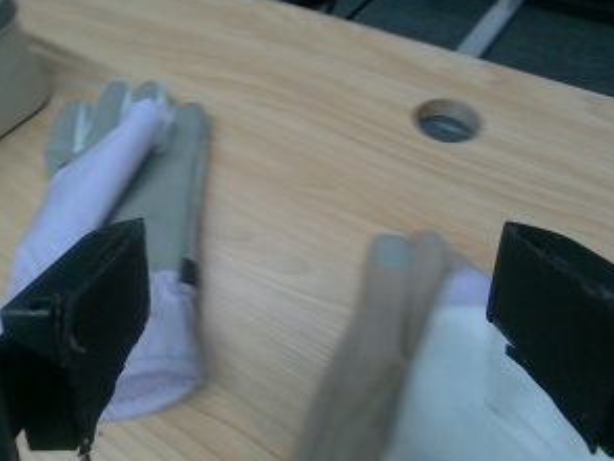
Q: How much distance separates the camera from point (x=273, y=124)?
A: I'd estimate 34.5 cm.
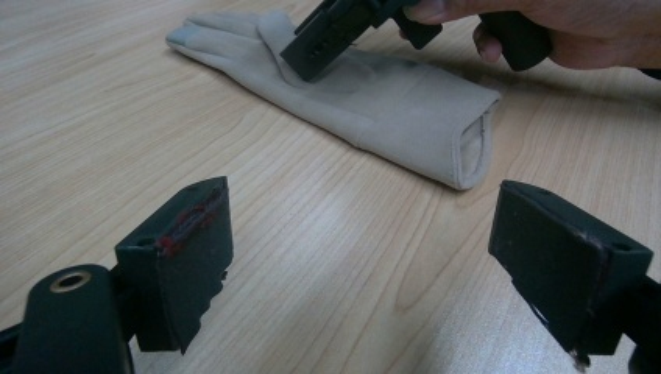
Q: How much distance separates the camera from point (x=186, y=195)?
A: I'd estimate 8.5 cm.
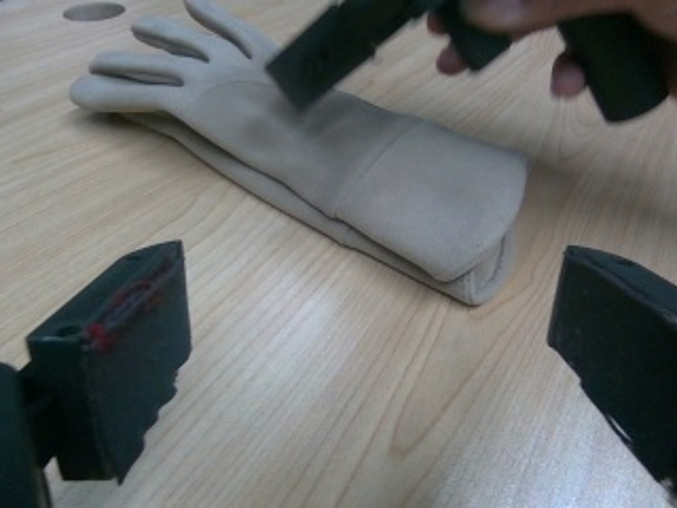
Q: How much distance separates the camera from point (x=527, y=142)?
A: I'd estimate 25.7 cm.
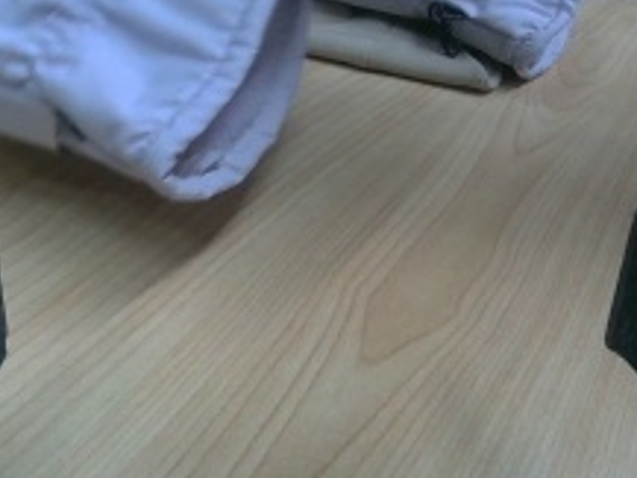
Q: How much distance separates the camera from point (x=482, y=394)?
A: I'd estimate 16.5 cm.
